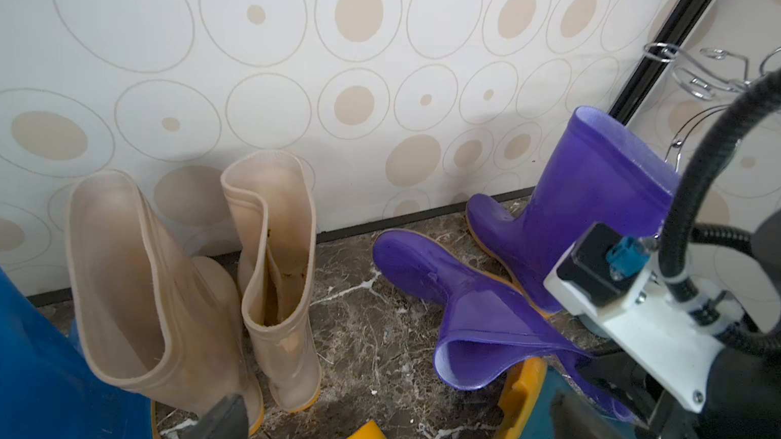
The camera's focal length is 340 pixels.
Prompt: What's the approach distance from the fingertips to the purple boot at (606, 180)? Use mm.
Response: 295 millimeters

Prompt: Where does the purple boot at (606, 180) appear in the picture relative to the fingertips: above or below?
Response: above

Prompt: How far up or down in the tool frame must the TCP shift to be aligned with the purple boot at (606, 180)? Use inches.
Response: 1.9 inches down

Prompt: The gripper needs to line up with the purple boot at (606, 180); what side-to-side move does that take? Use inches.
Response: 9.2 inches right

